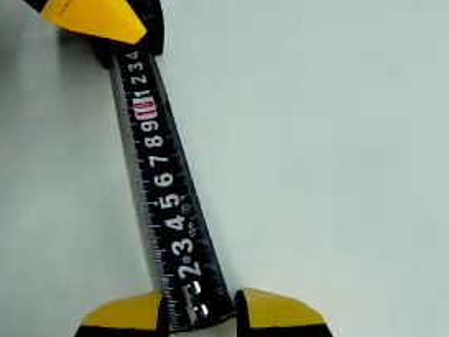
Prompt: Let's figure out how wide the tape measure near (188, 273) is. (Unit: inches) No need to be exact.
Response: Approx. 1 inch

